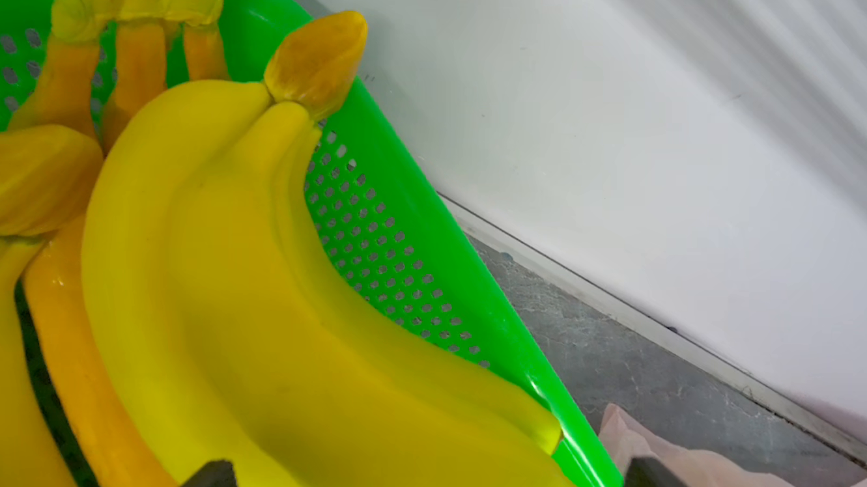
[request] Where would you grab the long yellow banana at column 135, row 309, its left or right side, to pull it out toward the nearest side edge of the image?
[reply] Left
[request] A stop to keep the long yellow banana at column 135, row 309 from being dragged toward the gripper should go on which side of the long yellow banana at column 135, row 309, right or left, in the camera's view?
[reply] Right
